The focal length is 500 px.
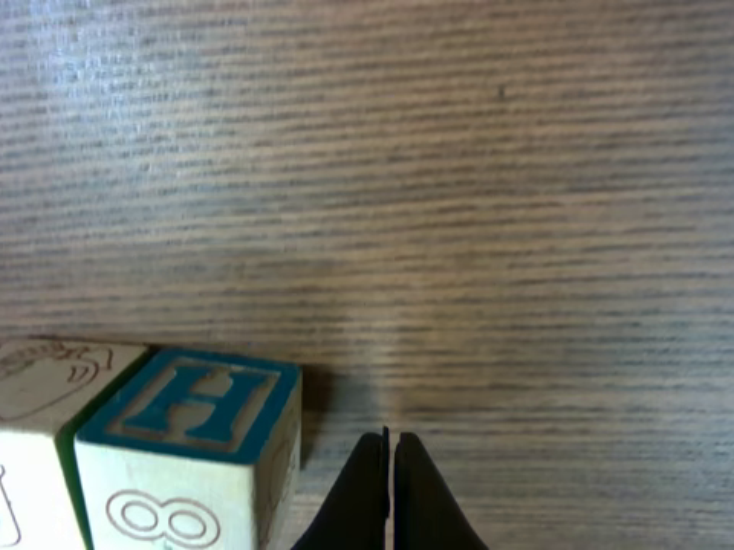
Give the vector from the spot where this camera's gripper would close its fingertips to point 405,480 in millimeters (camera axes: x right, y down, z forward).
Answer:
(2, -4, -22)

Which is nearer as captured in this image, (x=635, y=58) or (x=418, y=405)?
(x=635, y=58)

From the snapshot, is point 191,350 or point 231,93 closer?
point 231,93

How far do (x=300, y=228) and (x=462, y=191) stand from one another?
30 millimetres

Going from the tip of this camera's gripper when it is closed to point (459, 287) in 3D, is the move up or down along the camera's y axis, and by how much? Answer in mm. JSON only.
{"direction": "up", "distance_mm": 32}

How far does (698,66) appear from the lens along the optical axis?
0.074 m

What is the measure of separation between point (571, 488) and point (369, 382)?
51mm

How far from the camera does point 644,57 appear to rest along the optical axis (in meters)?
0.074

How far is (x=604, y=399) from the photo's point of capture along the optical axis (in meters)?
0.097

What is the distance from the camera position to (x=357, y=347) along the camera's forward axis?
0.328ft

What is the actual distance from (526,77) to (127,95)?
0.067 m

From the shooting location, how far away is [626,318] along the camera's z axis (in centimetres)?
9.0

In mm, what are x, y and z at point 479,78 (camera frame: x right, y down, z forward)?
(18, -32, 79)

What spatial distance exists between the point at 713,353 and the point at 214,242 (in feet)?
0.318

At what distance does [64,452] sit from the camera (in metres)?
0.083

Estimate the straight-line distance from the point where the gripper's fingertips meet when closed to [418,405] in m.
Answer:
0.013

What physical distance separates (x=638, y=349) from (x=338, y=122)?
0.229 ft

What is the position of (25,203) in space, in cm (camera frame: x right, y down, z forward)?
(-6.6, -1.4, 9.8)

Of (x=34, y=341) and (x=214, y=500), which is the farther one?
(x=34, y=341)

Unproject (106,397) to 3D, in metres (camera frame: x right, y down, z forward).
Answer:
(-0.047, 0.023, 0.092)

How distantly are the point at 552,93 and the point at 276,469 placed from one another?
0.259ft

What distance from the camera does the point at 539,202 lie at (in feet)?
0.278

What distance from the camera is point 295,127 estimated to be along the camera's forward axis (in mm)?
85

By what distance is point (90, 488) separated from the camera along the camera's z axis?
8.3cm

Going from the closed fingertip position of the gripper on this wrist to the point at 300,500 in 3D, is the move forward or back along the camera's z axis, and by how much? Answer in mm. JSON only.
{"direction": "forward", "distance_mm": 23}
